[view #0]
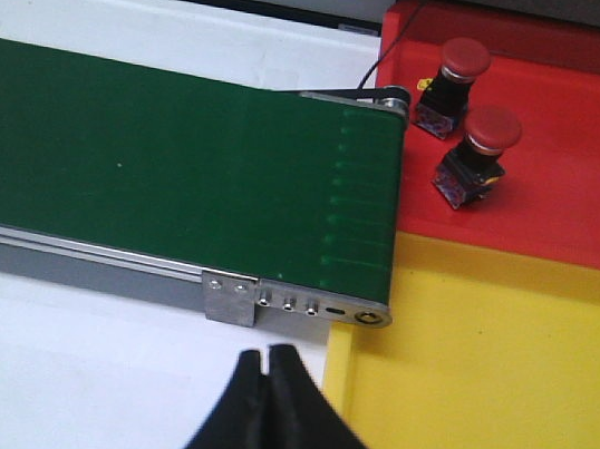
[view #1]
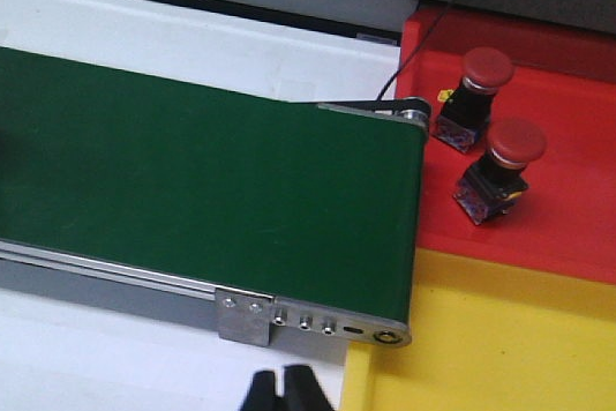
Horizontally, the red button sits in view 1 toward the right.
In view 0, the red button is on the right.
